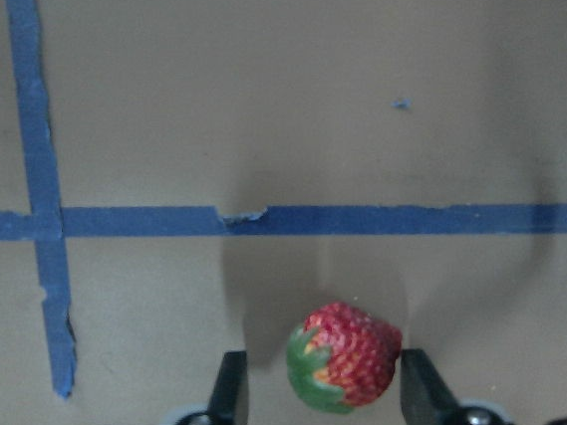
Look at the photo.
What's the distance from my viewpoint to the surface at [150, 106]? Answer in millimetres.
~141 mm
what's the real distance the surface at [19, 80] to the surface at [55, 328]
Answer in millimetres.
~81 mm
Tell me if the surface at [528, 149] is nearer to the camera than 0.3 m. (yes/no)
yes
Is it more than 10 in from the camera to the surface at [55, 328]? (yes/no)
no
